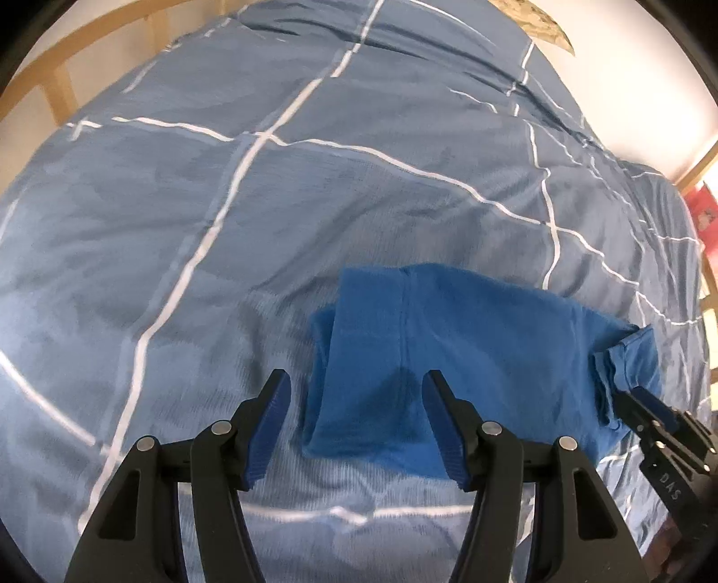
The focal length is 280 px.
Say the depth of point x=213, y=493.
A. 11.0 cm B. 4.8 cm C. 7.2 cm D. 3.2 cm
B.
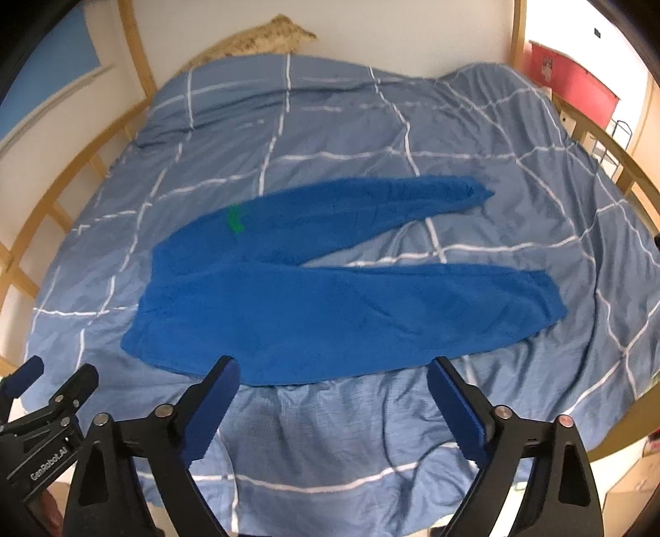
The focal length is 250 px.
Say the depth of point x=348, y=264.
A. 129.8 cm B. 67.7 cm C. 248.5 cm D. 35.4 cm
D.
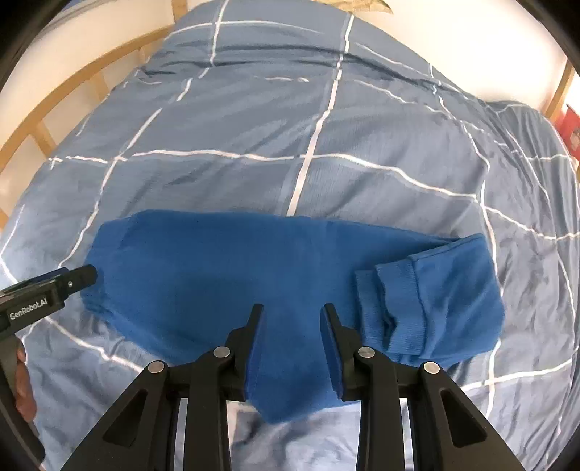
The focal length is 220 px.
Say the depth of point x=232, y=420.
A. 14.5 cm B. 22.7 cm
A.
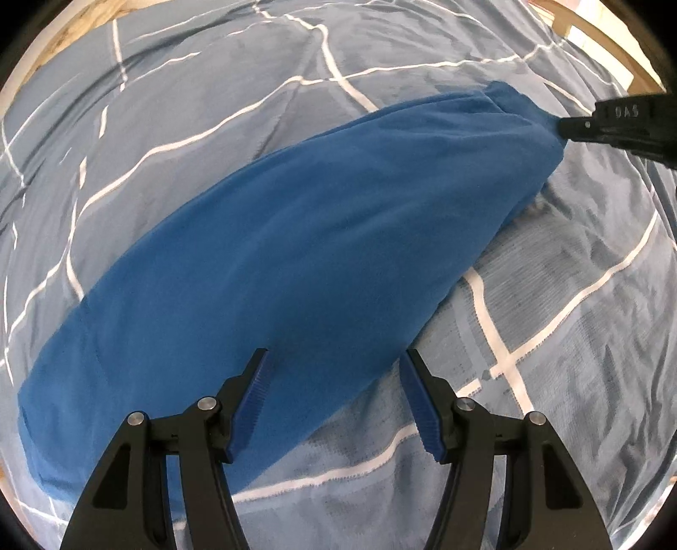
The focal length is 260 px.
Say the depth of point x=217, y=105.
A. 12.4 cm B. 18.2 cm
B.
